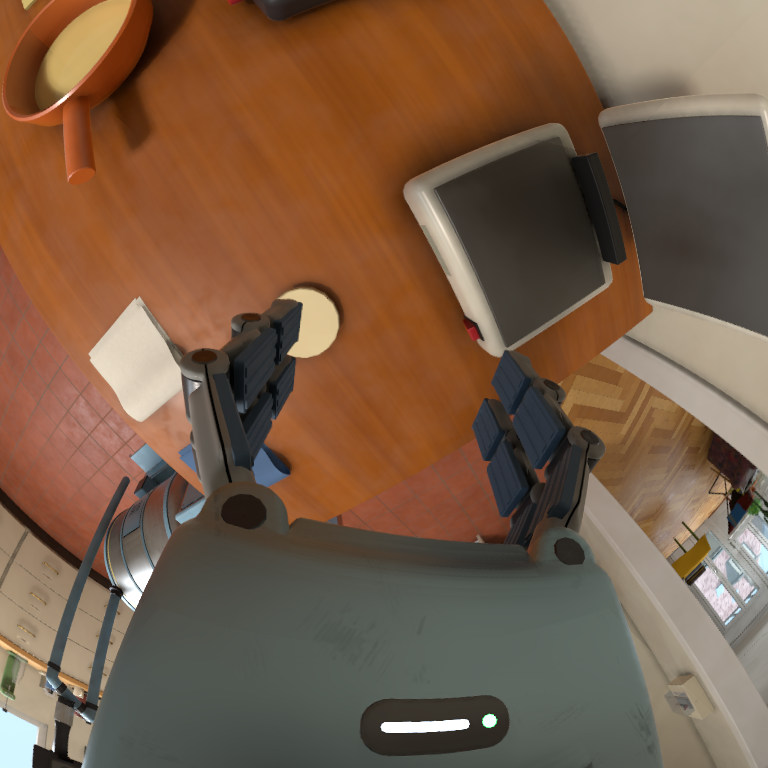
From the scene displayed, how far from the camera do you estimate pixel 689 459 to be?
2.338m

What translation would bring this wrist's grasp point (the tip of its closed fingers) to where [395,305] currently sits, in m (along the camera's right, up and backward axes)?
(0.007, 0.080, -0.188)

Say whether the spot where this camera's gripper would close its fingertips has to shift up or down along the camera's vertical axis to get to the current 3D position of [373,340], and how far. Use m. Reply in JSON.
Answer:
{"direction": "up", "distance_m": 0.045}

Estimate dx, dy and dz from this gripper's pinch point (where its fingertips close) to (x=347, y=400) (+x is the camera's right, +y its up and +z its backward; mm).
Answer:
(-47, -20, -228)

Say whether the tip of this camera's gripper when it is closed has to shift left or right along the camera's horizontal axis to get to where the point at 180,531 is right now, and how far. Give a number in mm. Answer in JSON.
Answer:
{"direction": "left", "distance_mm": 36}

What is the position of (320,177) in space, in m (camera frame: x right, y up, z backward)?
(-0.059, 0.192, -0.263)

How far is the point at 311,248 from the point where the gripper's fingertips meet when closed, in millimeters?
207

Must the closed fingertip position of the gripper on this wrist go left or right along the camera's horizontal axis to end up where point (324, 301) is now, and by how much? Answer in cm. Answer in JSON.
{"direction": "left", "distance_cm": 6.2}

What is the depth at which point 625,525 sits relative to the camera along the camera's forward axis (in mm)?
1175

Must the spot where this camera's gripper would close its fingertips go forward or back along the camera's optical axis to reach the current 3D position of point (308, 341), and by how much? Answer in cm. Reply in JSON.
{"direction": "forward", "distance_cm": 17.5}

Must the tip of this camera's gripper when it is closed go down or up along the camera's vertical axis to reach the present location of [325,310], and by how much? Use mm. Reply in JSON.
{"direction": "up", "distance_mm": 70}

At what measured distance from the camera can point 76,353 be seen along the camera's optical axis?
0.276 metres

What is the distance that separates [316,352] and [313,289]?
6.5 centimetres

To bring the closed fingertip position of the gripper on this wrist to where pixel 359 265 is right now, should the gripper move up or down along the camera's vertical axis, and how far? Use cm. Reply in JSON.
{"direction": "up", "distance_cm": 11.5}

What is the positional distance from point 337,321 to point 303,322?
0.034 metres

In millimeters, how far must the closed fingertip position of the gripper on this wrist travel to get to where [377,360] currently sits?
214

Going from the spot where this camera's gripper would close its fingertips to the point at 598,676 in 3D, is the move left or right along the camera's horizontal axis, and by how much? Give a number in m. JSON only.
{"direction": "right", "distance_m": 0.028}

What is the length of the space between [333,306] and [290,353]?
0.212ft

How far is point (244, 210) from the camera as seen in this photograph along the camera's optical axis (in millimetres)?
263

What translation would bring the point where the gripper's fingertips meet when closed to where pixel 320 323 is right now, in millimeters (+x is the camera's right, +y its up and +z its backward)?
(-67, 58, -169)
